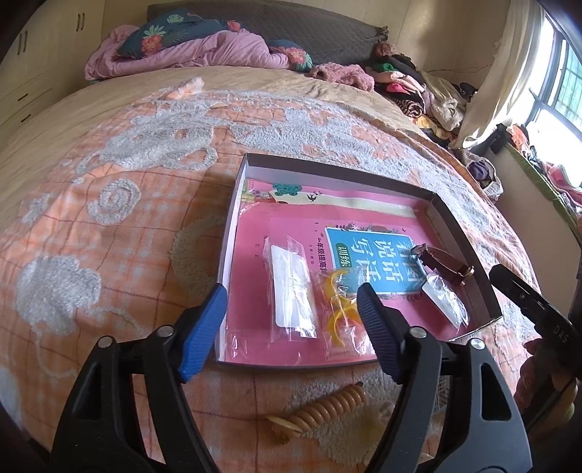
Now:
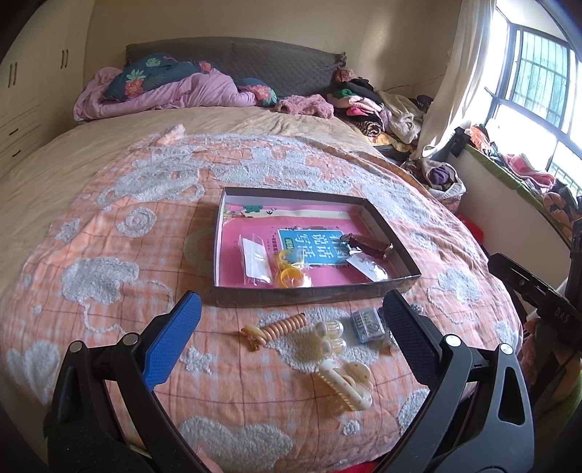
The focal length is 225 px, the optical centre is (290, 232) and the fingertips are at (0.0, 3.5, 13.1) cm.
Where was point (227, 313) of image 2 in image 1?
[237, 382]
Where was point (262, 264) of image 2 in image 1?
[303, 298]
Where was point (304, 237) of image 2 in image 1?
[364, 245]
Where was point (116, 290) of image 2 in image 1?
[70, 319]
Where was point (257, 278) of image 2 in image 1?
[294, 329]
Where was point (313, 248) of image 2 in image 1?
[377, 265]
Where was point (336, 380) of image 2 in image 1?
out of view
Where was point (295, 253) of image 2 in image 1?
[354, 274]
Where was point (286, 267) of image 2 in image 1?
[343, 304]
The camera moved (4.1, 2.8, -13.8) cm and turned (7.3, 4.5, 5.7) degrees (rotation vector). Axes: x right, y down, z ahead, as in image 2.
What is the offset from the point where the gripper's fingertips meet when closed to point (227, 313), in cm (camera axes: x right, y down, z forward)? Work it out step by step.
Same point in image 1: (237, 382)
Lens distortion: too large to triangulate
Depth ≈ 24.9 cm
Right of the camera ≈ -7.6 cm
Down from the camera ≈ 9.7 cm
Offset = (right, down, depth) − fingertips = (-7.6, 9.7, 24.9) − (0.0, 3.5, 13.1) = (-7.6, 6.2, 11.8) cm
Would the fingertips close on that exact spot? no
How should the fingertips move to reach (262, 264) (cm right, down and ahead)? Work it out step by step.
Same point in image 1: (303, 298)
Lens distortion: small
Corrected for the turn = (303, 298) rotated by (-7.3, -4.5, -5.7) degrees = (294, 329)
Disparity in y = 329 − 264 = 65 px
Pixels from centre = 329 − 232 = 97 px
Depth = (focal length × move down − pixels from centre × move ahead) / disparity = (225 × 2.8 − 97 × (-13.8)) / 65 = (630 − (-1338.6)) / 65 = 1968.6 / 65 = 30.3 cm
Right of the camera = (x − centre x) × depth / focal length = (262 − 290) × 30.3 / 225 = -3.8 cm
Down from the camera = (y − centre y) × depth / focal length = (264 − 232) × 30.3 / 225 = 4.3 cm
Offset = (right, down, depth) − fingertips = (-3.8, 4.3, 30.3) − (0.0, 3.5, 13.1) = (-3.8, 0.8, 17.2) cm
Would the fingertips close on that exact spot? no
